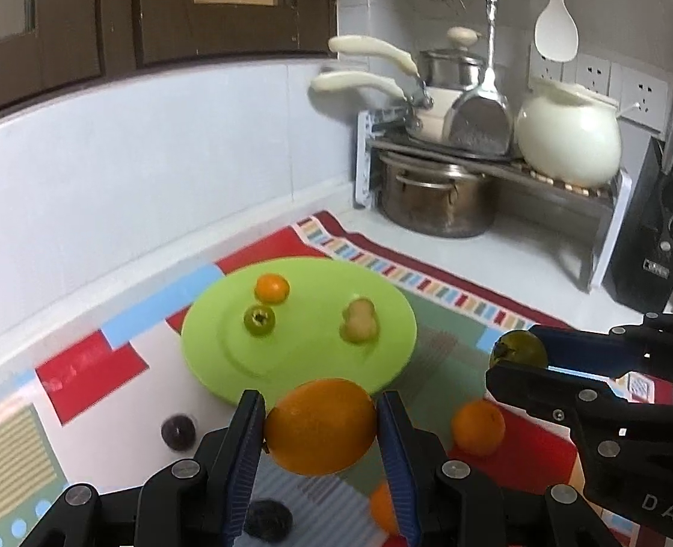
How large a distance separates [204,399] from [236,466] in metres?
0.23

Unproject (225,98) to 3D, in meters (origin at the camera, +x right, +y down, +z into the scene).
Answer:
(-0.123, -0.203, 0.376)

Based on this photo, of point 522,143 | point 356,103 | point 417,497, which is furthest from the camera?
point 356,103

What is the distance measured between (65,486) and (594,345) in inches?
13.69

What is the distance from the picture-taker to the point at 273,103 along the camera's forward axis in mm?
433

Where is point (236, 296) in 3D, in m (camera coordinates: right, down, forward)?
(-0.106, 0.023, 0.379)

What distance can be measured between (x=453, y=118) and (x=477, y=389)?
13.86 inches

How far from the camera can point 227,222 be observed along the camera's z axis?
445 millimetres

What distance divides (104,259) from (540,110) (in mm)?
530

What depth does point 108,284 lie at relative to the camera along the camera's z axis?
1.098 ft

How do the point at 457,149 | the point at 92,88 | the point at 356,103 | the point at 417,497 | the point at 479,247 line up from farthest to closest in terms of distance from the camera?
the point at 356,103
the point at 479,247
the point at 457,149
the point at 92,88
the point at 417,497

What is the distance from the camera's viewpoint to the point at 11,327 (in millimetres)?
254

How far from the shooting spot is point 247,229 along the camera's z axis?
45.7cm

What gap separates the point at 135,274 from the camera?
35.7cm

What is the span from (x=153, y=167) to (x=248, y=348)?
21.2 centimetres

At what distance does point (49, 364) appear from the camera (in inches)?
10.89

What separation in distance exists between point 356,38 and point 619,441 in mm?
482

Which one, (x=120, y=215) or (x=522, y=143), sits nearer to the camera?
(x=120, y=215)

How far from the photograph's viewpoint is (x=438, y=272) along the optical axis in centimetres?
45.3

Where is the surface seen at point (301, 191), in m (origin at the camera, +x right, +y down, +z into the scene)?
(-0.051, -0.122, 0.533)

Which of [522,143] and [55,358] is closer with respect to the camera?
[55,358]

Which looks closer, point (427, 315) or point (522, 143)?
point (427, 315)

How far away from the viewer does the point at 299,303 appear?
1.263ft
